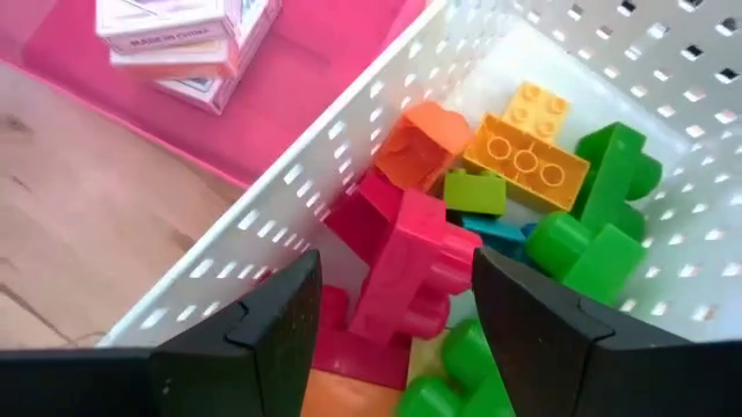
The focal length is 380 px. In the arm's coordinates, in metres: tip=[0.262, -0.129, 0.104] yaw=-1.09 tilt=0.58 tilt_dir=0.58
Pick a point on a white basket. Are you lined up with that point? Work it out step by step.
White basket: pixel (290, 220)
Spot straight below the gripper: (403, 277)
Gap right in the image ≈ -0.045 m
Gap up in the image ≈ 0.022 m
Image right, in the arm's axes = (cos(yaw), sin(yaw)) = (cos(-1.09), sin(-1.09)) = (0.462, -0.887)
Image up, in the arm's axes = (-sin(yaw), cos(yaw)) = (0.887, 0.462)
Move = gap right · image right + gap up · image up = -0.045 · (0.462, -0.887) + 0.022 · (0.887, 0.462) = (-0.001, 0.050) m
Target = tip + move = (0.262, -0.129) + (-0.001, 0.050) = (0.261, -0.079) m
Distance to move = √((-0.001)² + 0.050²) = 0.050 m
Lined up (within 0.02 m)? 0.050 ≥ 0.02, so no
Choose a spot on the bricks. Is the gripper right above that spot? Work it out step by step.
Bricks: pixel (522, 151)
Spot straight below the gripper: (403, 277)
Gap right in the image ≈ 0.068 m
Gap up in the image ≈ 0.070 m
Image right, in the arm's axes = (cos(yaw), sin(yaw)) = (cos(-1.09), sin(-1.09)) = (0.462, -0.887)
Image up, in the arm's axes = (-sin(yaw), cos(yaw)) = (0.887, 0.462)
Move = gap right · image right + gap up · image up = 0.068 · (0.462, -0.887) + 0.070 · (0.887, 0.462) = (0.094, -0.028) m
Target = tip + move = (0.262, -0.129) + (0.094, -0.028) = (0.356, -0.157) m
Distance to move = √(0.094² + (-0.028)²) = 0.098 m
Lined up (within 0.02 m)? 0.098 ≥ 0.02, so no
